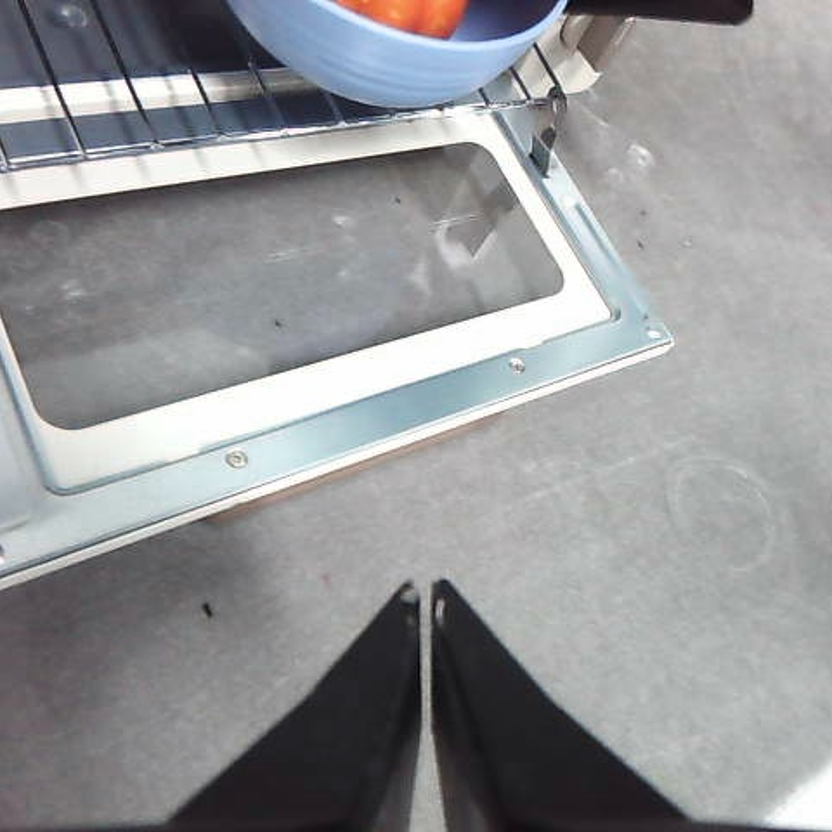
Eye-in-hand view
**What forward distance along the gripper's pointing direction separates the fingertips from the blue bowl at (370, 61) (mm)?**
171 millimeters

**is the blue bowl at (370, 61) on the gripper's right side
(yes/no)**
No

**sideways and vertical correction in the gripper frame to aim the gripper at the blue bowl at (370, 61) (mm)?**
Left: 20 millimeters and up: 89 millimeters

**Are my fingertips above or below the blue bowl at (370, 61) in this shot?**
Below

